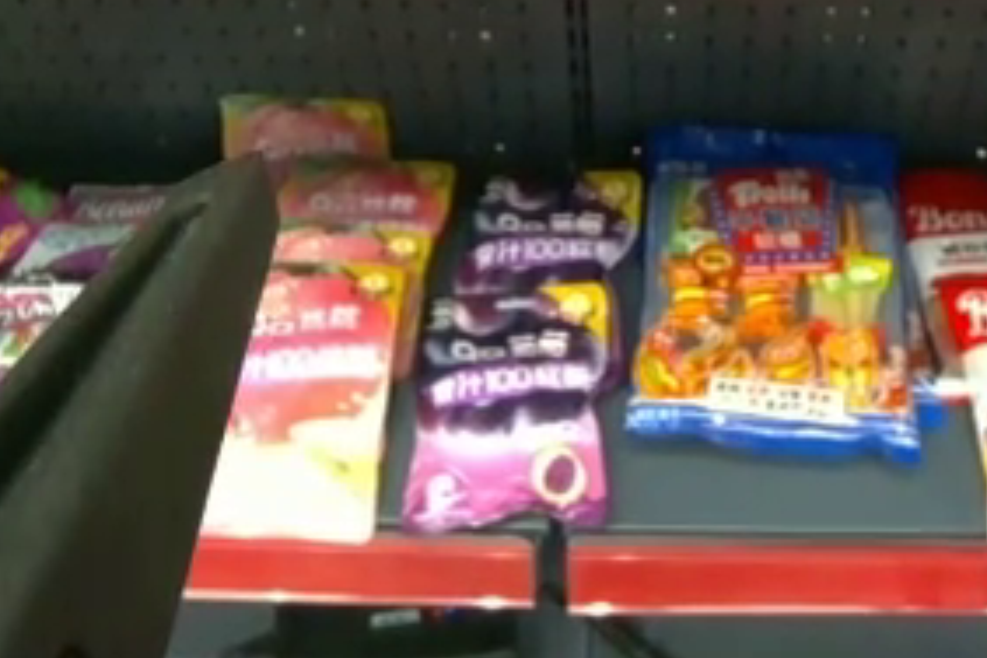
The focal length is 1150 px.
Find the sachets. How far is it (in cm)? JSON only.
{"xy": [785, 306], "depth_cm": 64.6}
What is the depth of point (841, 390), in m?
0.61
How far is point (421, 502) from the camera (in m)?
0.59
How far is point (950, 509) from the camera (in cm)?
59.7
